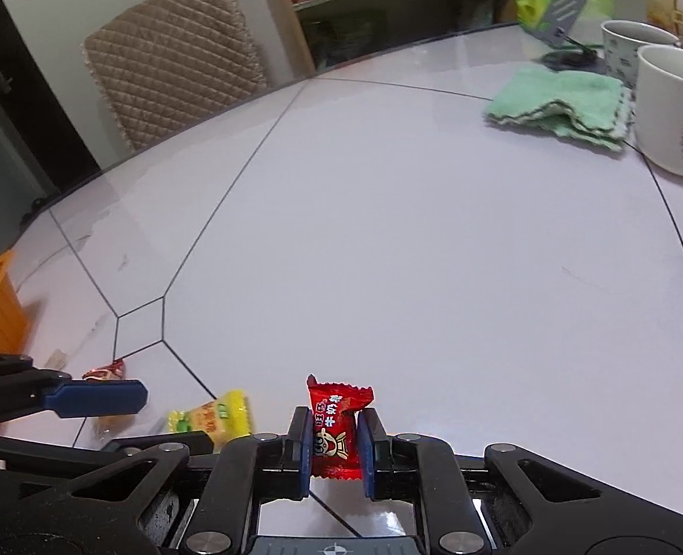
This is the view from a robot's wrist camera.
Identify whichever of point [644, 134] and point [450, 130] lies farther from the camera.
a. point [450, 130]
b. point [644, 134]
a. point [450, 130]
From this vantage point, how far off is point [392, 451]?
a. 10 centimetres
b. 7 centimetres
a. 10 centimetres
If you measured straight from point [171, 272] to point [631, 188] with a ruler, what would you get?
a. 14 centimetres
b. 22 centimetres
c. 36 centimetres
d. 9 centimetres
c. 36 centimetres
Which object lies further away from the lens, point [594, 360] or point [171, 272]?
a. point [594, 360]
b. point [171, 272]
b. point [171, 272]
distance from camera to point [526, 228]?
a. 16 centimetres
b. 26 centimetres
b. 26 centimetres
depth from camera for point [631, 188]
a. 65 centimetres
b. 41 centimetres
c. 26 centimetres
c. 26 centimetres
